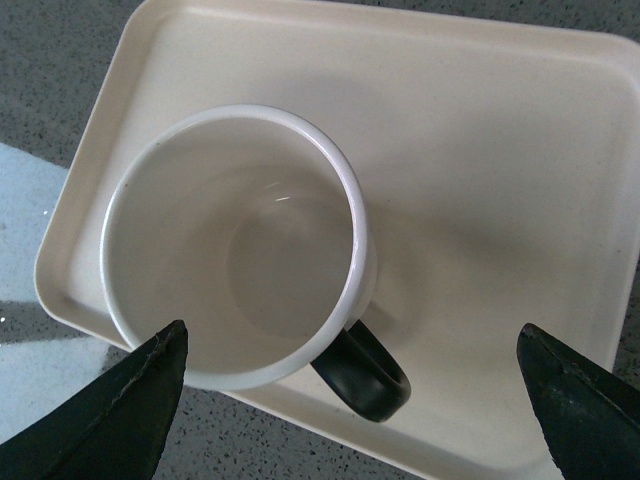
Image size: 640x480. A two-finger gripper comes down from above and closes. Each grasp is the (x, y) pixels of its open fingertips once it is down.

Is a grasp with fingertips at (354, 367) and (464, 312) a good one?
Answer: No

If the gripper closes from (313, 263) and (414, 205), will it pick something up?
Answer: Yes

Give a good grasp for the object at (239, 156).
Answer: [[281, 229], [448, 244]]

